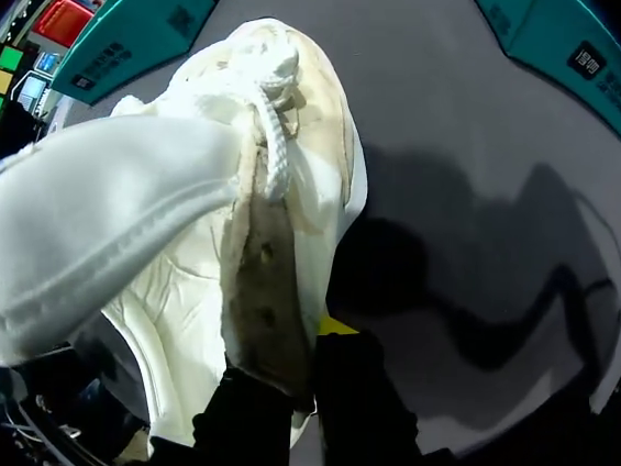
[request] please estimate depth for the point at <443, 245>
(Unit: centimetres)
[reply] 15.2 centimetres
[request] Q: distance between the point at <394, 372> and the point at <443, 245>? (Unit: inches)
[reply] 4.2 inches
